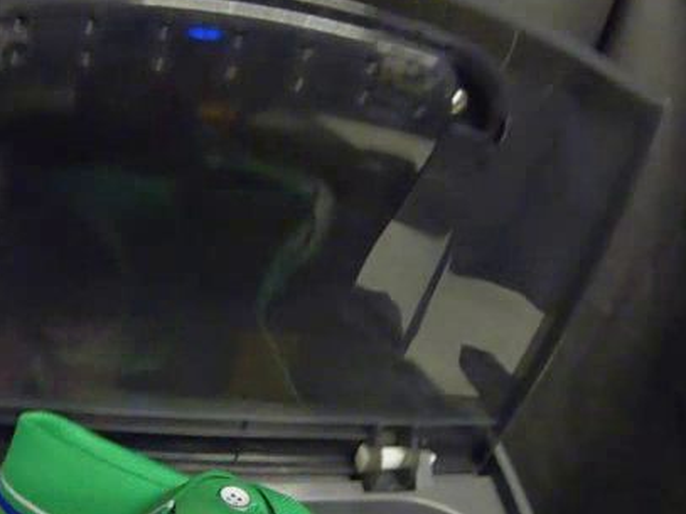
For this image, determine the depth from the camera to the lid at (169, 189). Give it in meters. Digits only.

0.181

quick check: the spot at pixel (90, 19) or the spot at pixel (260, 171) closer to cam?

spot at pixel (90, 19)

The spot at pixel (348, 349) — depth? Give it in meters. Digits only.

0.241

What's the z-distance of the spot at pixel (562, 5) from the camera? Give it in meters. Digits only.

0.645

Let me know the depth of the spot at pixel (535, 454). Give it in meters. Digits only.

0.731

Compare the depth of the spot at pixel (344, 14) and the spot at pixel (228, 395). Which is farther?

spot at pixel (228, 395)

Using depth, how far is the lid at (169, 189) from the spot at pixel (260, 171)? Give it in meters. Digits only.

0.032

